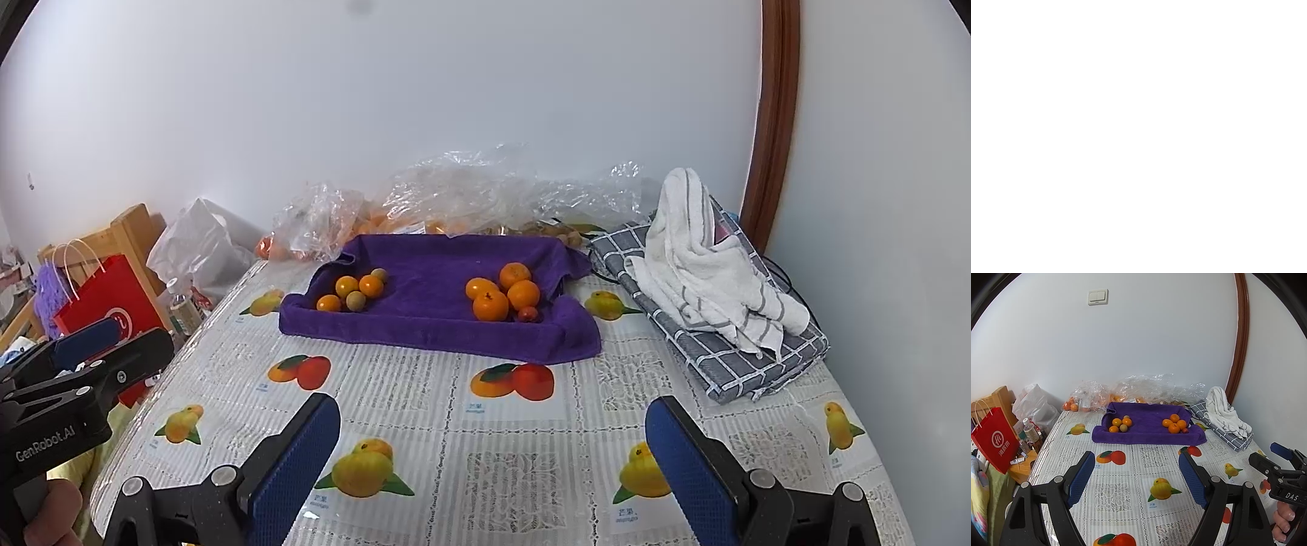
Operator: The surface at [1109, 324] farther than the purple towel at [1150, 435] by? No need to be exact. Tell me briefly.
Robot: by 2 inches
Operator: Can you see whether the surface at [1044, 407] or the folded grey checked cloth at [1230, 438] is farther from the camera? Answer in a sentence.
Robot: The surface at [1044, 407] is the more distant one.
Operator: Is the small red fruit at [1185, 430] farther from the camera than the surface at [1183, 358], or is it the other way around? Answer in a sentence.
Robot: The surface at [1183, 358] is deeper.
Operator: Can you tell if the surface at [1158, 460] is more than 8.4 inches away from the camera?
Robot: Yes.
Operator: Could you check if the surface at [1174, 346] is closer to the camera than 9 inches?
Robot: No.
Operator: Estimate depth: the surface at [1221, 425]. No need to be exact. Tell me briefly.
Robot: Depth: 18 inches.
